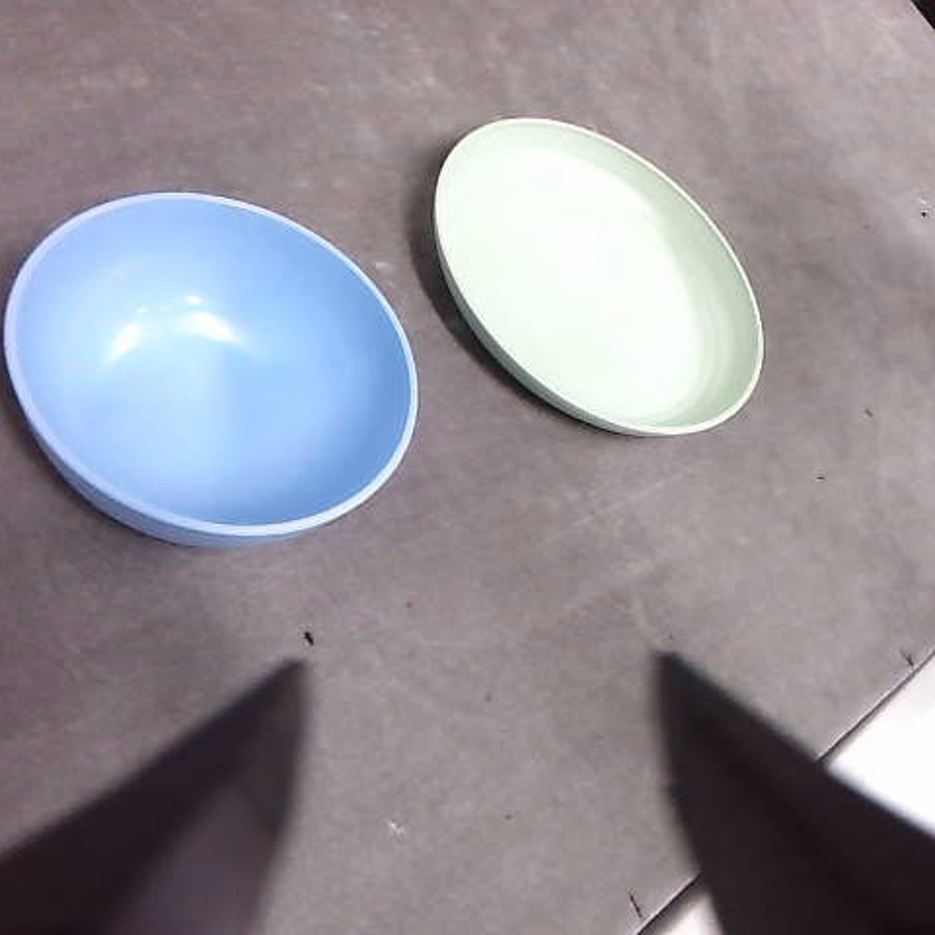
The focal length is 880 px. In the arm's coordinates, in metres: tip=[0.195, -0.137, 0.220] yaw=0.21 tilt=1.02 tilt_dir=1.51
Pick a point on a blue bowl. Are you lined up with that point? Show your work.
Blue bowl: pixel (217, 378)
Going straight down, the gripper lands at: (234, 905)
Offset right in the image ≈ -0.039 m
Offset up in the image ≈ 0.183 m
Image right, in the arm's axes = (cos(yaw), sin(yaw)) = (cos(0.21), sin(0.21)) = (0.978, 0.208)
Image up, in the arm's axes = (-sin(yaw), cos(yaw)) = (-0.208, 0.978)
Move = offset right × image right + offset up × image up = -0.039 × (0.978, 0.208) + 0.183 × (-0.208, 0.978) = (-0.076, 0.171) m
Goal = tip + move = (0.195, -0.137) + (-0.076, 0.171) = (0.119, 0.034) m
Distance to move = √((-0.076)² + 0.171²) = 0.187 m
Lined up (within 0.02 m)? 0.187 ≥ 0.02, so no
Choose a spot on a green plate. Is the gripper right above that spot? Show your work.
Green plate: pixel (593, 277)
Going straight down, the gripper lands at: (234, 905)
Offset right in the image ≈ 0.144 m
Offset up in the image ≈ 0.319 m
Image right, in the arm's axes = (cos(yaw), sin(yaw)) = (cos(0.21), sin(0.21)) = (0.978, 0.208)
Image up, in the arm's axes = (-sin(yaw), cos(yaw)) = (-0.208, 0.978)
Move = offset right × image right + offset up × image up = 0.144 × (0.978, 0.208) + 0.319 × (-0.208, 0.978) = (0.074, 0.342) m
Goal = tip + move = (0.195, -0.137) + (0.074, 0.342) = (0.269, 0.205) m
Distance to move = √(0.074² + 0.342²) = 0.350 m
Lined up (within 0.02 m)? 0.350 ≥ 0.02, so no
